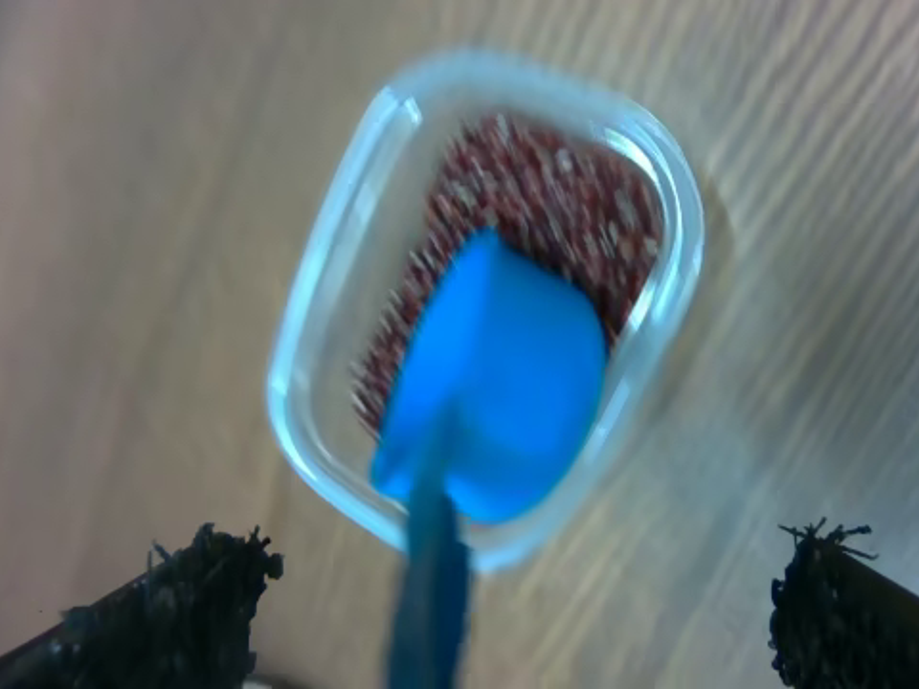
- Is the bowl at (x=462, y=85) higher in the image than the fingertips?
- Yes
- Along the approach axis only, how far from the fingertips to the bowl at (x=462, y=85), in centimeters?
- 13.5 centimeters
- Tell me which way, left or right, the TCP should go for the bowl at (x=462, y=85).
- Left
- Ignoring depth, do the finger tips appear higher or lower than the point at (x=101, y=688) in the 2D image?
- Higher
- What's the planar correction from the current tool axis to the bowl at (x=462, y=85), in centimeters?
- 2.1 centimeters to the left, then 6.4 centimeters up
